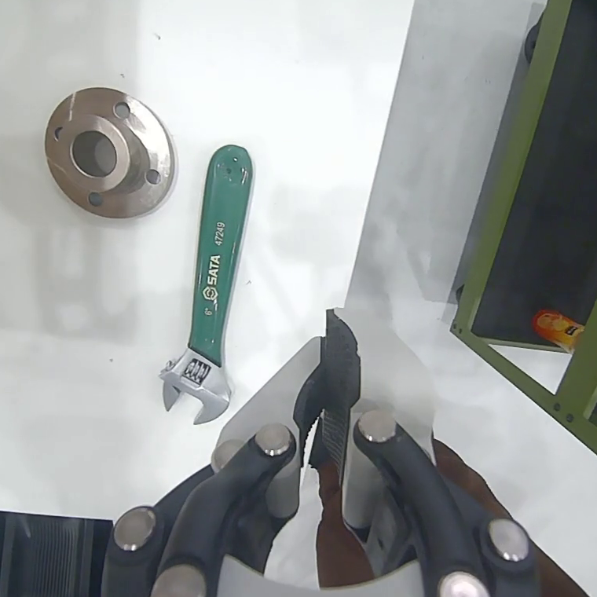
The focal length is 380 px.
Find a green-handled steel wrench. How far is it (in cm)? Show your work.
Location: (219, 253)
Opposite edges: (193, 397), (220, 148)
Span in pixels = √((220 − 193)² + (397 − 148)²) = 250 px
True span ≈ 13.5 cm
Depth = focal length × true span / span in pixels = 380 × 13.5 / 250 = 20.5 cm
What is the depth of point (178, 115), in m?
0.174
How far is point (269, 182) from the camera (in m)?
0.191
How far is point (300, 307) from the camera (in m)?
0.220
